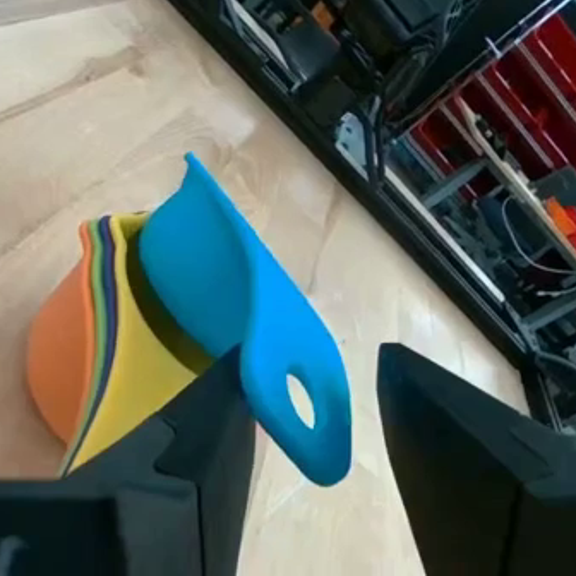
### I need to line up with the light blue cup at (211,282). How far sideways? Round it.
left by 1in

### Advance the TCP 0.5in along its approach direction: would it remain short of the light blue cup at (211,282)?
yep

